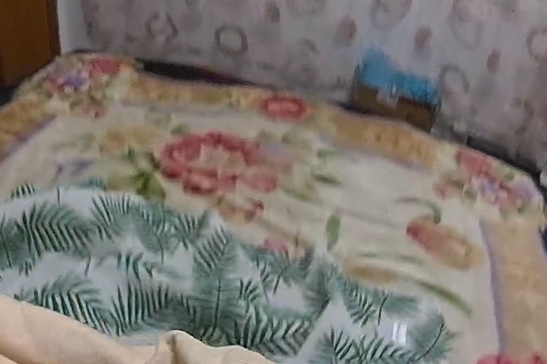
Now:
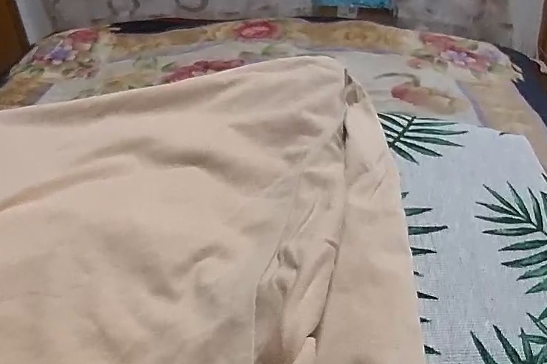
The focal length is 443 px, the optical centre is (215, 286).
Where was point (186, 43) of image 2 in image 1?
[206, 103]
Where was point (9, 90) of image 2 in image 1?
[10, 113]
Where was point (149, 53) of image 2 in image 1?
[165, 105]
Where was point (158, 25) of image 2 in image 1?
[185, 73]
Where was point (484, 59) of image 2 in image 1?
[517, 195]
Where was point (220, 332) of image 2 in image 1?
out of view
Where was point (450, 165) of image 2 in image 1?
out of view
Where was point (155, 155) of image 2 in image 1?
out of view
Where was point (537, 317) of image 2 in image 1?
out of view
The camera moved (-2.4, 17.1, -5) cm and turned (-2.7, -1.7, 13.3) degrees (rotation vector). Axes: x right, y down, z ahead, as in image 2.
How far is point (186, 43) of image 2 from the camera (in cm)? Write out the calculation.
In image 1: (206, 103)
Lens distortion: too large to triangulate
Depth ≈ 109.0 cm
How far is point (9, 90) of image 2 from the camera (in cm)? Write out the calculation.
In image 1: (10, 113)
Lens distortion: too large to triangulate
Depth ≈ 99.7 cm
